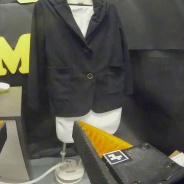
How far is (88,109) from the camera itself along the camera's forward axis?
601 mm

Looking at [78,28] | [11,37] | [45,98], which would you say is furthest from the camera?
[11,37]

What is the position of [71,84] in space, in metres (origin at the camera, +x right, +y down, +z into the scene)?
(-0.085, -0.037, 0.567)

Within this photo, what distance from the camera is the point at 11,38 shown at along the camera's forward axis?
712 millimetres

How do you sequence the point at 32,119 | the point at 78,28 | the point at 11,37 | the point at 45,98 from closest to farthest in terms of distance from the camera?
the point at 78,28, the point at 45,98, the point at 11,37, the point at 32,119

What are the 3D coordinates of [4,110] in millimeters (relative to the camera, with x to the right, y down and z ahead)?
(-263, 78, 354)

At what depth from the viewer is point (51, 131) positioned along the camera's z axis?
114.3cm

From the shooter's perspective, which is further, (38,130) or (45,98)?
(38,130)

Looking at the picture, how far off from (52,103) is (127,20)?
2.452ft

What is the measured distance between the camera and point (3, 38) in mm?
682

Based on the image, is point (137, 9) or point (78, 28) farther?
point (137, 9)

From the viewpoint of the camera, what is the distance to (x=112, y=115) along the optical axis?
665 mm

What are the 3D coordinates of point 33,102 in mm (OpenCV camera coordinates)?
(-262, 62, 571)

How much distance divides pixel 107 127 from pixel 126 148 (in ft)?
1.92

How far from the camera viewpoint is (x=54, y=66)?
52.7 cm

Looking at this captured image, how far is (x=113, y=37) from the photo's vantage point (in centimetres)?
59.7

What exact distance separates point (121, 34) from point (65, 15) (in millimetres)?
309

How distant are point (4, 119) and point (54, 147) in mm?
1097

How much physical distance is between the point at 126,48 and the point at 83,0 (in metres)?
0.35

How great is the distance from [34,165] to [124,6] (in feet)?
5.84

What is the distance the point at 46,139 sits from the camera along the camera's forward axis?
3.833 ft

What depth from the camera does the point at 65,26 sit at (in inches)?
19.27

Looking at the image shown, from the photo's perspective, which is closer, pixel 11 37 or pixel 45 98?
pixel 45 98
